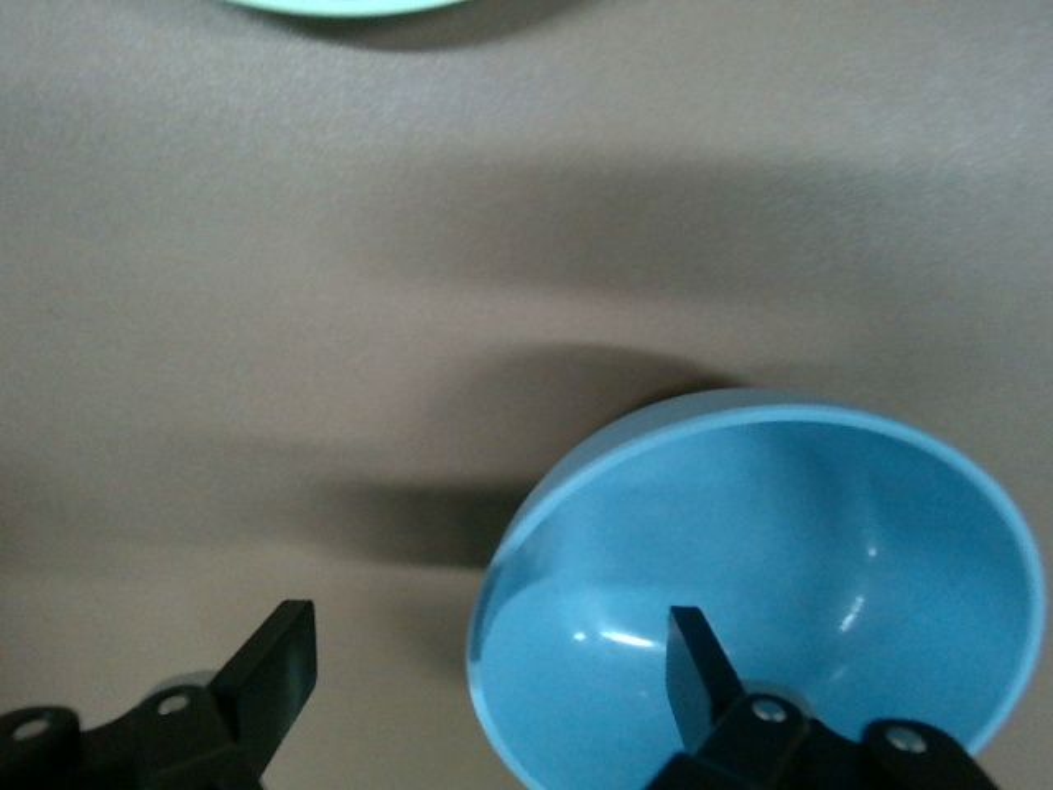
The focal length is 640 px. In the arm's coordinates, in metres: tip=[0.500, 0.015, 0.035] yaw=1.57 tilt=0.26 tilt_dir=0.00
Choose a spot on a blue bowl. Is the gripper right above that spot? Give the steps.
Blue bowl: pixel (861, 568)
Spot straight below the gripper: (491, 643)
Gap right in the picture: about 0.110 m
Gap up in the picture: about 0.000 m
Picture right, in the arm's axes = (cos(yaw), sin(yaw)) = (cos(1.57), sin(1.57)) = (0.001, 1.000)
Picture up, in the arm's axes = (-sin(yaw), cos(yaw)) = (-1.000, 0.001)
Move = gap right * picture right + gap up * picture up = 0.110 * (0.001, 1.000) + 0.000 * (-1.000, 0.001) = (0.000, 0.110) m
Target = tip + move = (0.500, 0.015) + (0.000, 0.110) = (0.500, 0.125) m
Distance to move = sqrt(0.000^2 + 0.110^2) = 0.110 m
Lined up (within 0.02 m)? 0.110 >= 0.02, so no
